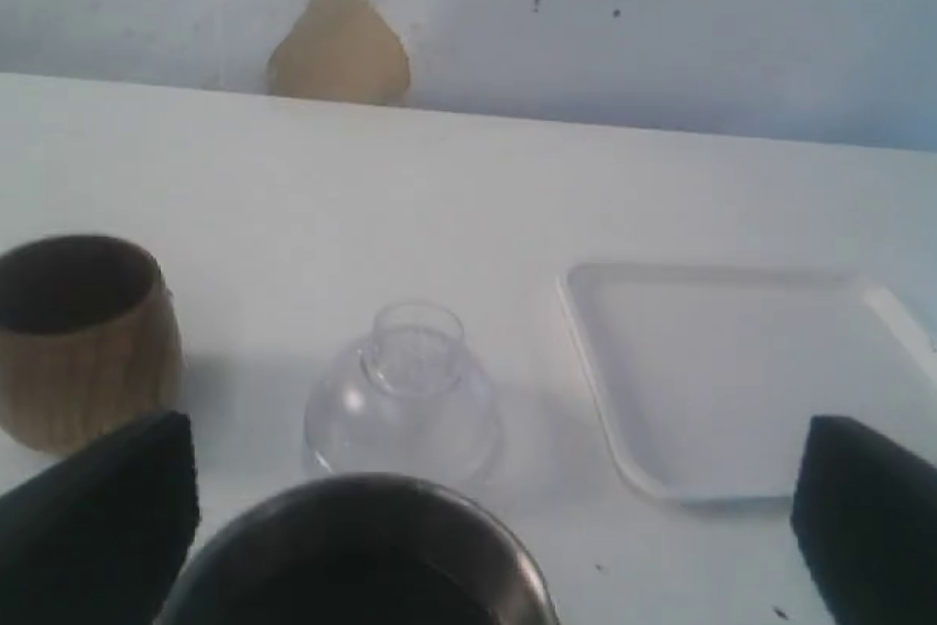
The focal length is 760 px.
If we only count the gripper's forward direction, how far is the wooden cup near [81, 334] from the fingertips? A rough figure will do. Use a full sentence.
Moving straight along its axis, the tool tip reaches the level of the wooden cup near [81, 334] after 16 cm.
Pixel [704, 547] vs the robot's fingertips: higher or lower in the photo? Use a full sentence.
In the photo, pixel [704, 547] appears lower than the robot's fingertips.
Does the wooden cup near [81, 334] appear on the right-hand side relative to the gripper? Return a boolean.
False
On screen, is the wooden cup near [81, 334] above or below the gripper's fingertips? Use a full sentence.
In the image, the wooden cup near [81, 334] is above the gripper's fingertips.
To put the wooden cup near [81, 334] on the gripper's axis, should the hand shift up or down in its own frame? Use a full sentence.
In the gripper's frame, the vertical direction toward the wooden cup near [81, 334] is down.
